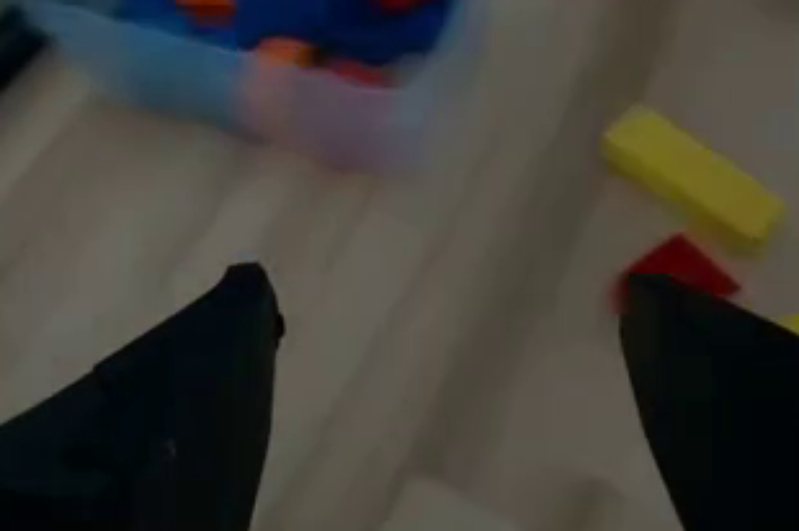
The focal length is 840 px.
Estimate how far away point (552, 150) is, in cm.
36.2
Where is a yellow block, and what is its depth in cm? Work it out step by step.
Position in the image: (653, 150)
Opposite edges: (610, 124), (769, 230)
Span in pixels = √((769 − 610)² + (230 − 124)²) = 191 px
Real span ≈ 7.4 cm
Depth = focal length × real span / span in pixels = 840 × 7.4 / 191 = 32.5 cm
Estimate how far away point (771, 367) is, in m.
0.08
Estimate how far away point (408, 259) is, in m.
0.34
